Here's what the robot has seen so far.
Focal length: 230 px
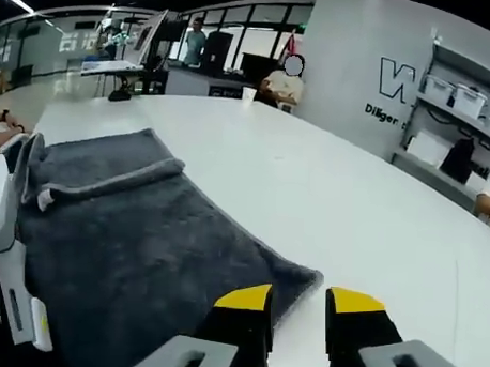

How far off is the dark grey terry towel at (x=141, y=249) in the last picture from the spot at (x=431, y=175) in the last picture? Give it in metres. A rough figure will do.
The dark grey terry towel at (x=141, y=249) in the last picture lies at a distance from the spot at (x=431, y=175) in the last picture of about 2.53 m.
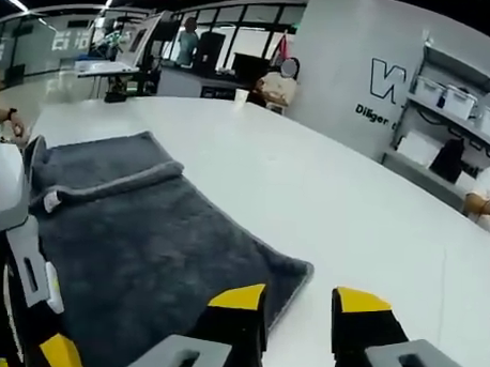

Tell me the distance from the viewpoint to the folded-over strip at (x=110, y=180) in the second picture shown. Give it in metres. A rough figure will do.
Seen from the camera, the folded-over strip at (x=110, y=180) in the second picture shown lies at a depth of 0.33 m.
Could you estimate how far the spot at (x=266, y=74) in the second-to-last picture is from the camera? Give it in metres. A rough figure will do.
The distance from the camera to the spot at (x=266, y=74) in the second-to-last picture comes out to 3.22 m.
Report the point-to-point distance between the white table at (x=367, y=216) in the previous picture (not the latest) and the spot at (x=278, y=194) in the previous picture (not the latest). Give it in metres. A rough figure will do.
The vector from the white table at (x=367, y=216) in the previous picture (not the latest) to the spot at (x=278, y=194) in the previous picture (not the latest) has a length of 0.19 m.
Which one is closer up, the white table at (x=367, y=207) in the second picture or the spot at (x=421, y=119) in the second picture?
Of the spot at (x=421, y=119) in the second picture and the white table at (x=367, y=207) in the second picture, the one nearer the lens is the white table at (x=367, y=207) in the second picture.
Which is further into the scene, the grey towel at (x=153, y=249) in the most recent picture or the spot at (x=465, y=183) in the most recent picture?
For the grey towel at (x=153, y=249) in the most recent picture versus the spot at (x=465, y=183) in the most recent picture, the deeper object is the spot at (x=465, y=183) in the most recent picture.
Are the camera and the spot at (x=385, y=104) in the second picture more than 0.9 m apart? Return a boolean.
true
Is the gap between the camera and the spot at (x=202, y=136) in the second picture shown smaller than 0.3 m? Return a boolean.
false
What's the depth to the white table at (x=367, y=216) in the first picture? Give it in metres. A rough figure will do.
The white table at (x=367, y=216) in the first picture is at a depth of 0.40 m.
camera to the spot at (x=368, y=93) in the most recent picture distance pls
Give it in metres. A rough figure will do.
The scene depth at the spot at (x=368, y=93) in the most recent picture is 2.28 m.
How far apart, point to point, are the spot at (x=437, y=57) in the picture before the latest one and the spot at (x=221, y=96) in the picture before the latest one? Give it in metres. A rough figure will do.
Measured in 3D, the distance from the spot at (x=437, y=57) in the picture before the latest one to the spot at (x=221, y=96) in the picture before the latest one is 2.49 m.
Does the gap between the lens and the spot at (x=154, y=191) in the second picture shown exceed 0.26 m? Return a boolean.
true
